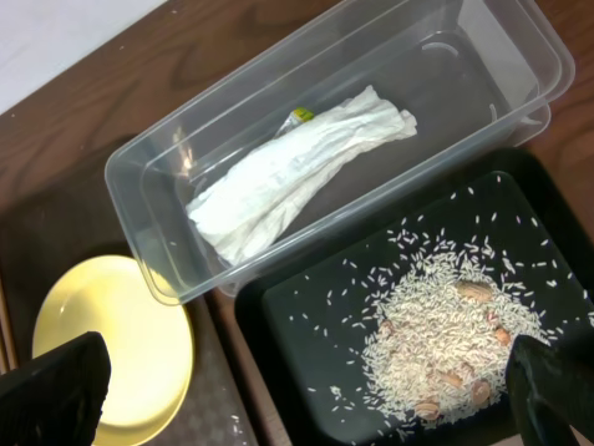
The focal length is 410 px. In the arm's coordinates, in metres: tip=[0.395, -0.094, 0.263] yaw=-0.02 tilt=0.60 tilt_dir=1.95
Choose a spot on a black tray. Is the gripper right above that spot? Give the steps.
Black tray: at (514, 192)
Going straight down, the gripper lands at: (383, 299)
Error right in the picture ≈ 0.108 m
Error up in the picture ≈ 0.090 m
Picture right, in the arm's axes = (cos(yaw), sin(yaw)) = (cos(-0.02), sin(-0.02)) = (1.000, -0.020)
Picture up, in the arm's axes = (-sin(yaw), cos(yaw)) = (0.020, 1.000)
Move = error right × picture right + error up × picture up = 0.108 × (1.000, -0.020) + 0.090 × (0.020, 1.000) = (0.110, 0.088) m
Target = tip + move = (0.395, -0.094) + (0.110, 0.088) = (0.505, -0.006) m
Distance to move = √(0.110² + 0.088²) = 0.141 m
Lined up (within 0.02 m)? 0.141 ≥ 0.02, so no
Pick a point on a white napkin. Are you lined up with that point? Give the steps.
White napkin: at (244, 211)
Going straight down, the gripper lands at: (383, 299)
Error right in the picture ≈ -0.114 m
Error up in the picture ≈ 0.076 m
Picture right, in the arm's axes = (cos(yaw), sin(yaw)) = (cos(-0.02), sin(-0.02)) = (1.000, -0.020)
Picture up, in the arm's axes = (-sin(yaw), cos(yaw)) = (0.020, 1.000)
Move = error right × picture right + error up × picture up = -0.114 × (1.000, -0.020) + 0.076 × (0.020, 1.000) = (-0.112, 0.078) m
Target = tip + move = (0.395, -0.094) + (-0.112, 0.078) = (0.283, -0.016) m
Distance to move = √((-0.112)² + 0.078²) = 0.136 m
Lined up (within 0.02 m)? 0.136 ≥ 0.02, so no
